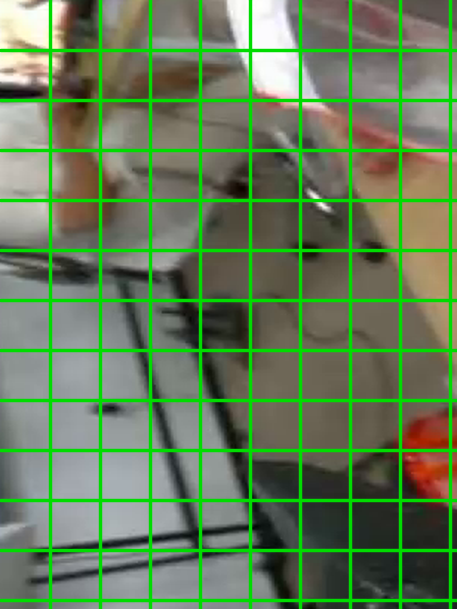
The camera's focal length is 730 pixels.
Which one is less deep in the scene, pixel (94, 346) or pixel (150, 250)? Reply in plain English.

Pretty sure it's pixel (150, 250).

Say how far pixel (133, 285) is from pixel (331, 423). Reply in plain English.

1.24 m or so.

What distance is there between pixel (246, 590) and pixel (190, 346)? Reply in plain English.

About 1.06 m apart.

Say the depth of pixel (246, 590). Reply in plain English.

It's about 2.89 m away.

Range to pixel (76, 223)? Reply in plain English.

1.99 m or so.

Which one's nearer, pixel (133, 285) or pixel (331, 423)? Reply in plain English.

The nearer one is pixel (331, 423).

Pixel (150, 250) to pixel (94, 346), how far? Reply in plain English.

Roughly 1.21 m.

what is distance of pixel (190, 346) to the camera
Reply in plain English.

Its depth is about 3.40 m.

